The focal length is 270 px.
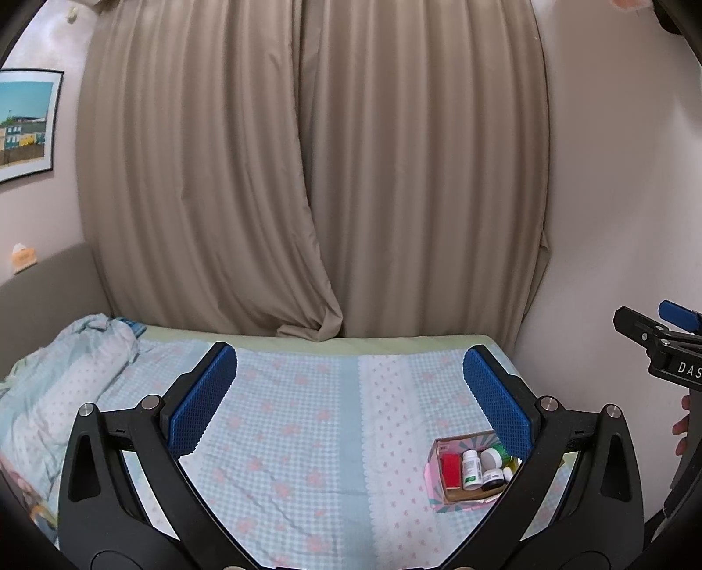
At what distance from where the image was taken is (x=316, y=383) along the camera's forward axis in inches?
31.60

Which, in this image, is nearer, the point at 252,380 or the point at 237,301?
the point at 252,380

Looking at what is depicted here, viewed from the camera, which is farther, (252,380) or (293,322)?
(293,322)

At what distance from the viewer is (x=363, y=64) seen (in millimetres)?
696

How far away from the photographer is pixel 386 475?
49.9cm

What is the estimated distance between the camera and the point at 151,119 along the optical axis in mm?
740

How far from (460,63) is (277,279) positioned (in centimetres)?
103.1

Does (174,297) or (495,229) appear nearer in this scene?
(495,229)

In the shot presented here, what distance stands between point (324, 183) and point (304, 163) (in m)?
0.098

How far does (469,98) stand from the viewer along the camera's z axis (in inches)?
27.21

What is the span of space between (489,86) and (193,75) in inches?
43.24

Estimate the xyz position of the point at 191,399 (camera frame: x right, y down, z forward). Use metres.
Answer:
(-0.050, 0.040, 0.067)

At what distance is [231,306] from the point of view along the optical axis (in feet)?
3.461

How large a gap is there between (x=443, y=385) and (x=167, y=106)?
57.63 inches

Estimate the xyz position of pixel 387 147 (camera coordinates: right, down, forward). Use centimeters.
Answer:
(12.3, -41.4, 81.3)

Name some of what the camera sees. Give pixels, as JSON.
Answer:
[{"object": "crumpled blanket", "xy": [57, 373]}]

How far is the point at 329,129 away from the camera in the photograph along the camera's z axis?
0.799m

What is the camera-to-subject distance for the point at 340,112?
31.06 inches
